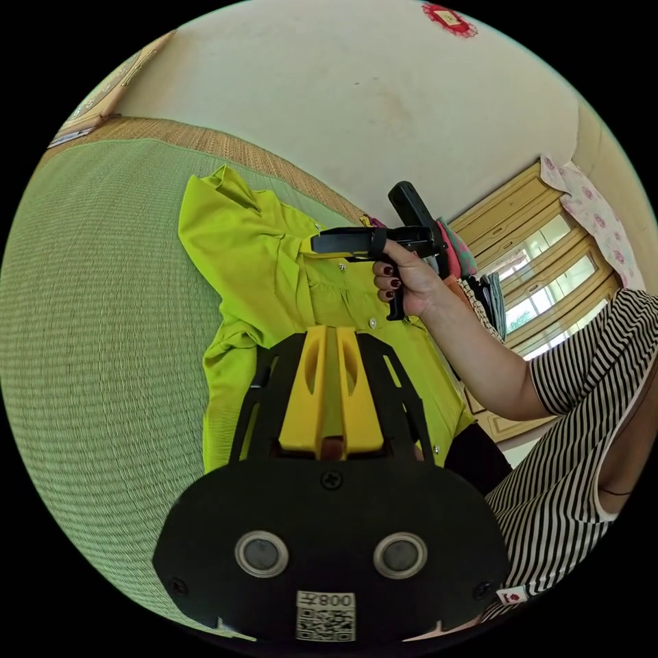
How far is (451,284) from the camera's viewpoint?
0.766m

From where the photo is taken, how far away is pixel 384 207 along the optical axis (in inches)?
44.04

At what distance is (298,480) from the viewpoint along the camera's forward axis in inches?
1.84

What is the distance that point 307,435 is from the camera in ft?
0.212

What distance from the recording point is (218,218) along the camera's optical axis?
22.5 centimetres

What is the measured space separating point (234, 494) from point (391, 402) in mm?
67

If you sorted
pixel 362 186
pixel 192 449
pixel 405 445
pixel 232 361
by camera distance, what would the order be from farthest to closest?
1. pixel 362 186
2. pixel 232 361
3. pixel 192 449
4. pixel 405 445

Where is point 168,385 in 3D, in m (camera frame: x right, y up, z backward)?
(-0.142, -0.043, -0.128)

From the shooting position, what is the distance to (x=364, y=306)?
42.2 cm

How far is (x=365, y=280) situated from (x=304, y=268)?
0.746ft

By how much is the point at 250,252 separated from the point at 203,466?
0.259 meters

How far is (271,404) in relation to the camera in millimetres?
75

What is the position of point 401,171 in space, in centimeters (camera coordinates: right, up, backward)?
(41.0, 98.1, -86.1)

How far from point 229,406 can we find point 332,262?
363 millimetres

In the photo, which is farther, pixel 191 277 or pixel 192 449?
pixel 191 277

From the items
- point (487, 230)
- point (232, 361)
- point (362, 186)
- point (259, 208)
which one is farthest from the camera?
point (487, 230)

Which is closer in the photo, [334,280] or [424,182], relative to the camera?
[334,280]

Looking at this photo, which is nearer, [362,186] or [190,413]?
[190,413]

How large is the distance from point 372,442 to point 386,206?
4.740 ft

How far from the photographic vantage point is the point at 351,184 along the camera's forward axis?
2.891 ft

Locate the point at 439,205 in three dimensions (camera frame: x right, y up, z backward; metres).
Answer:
(0.876, 1.073, -1.235)

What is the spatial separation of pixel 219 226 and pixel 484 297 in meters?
1.406

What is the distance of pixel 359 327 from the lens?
36.3 cm
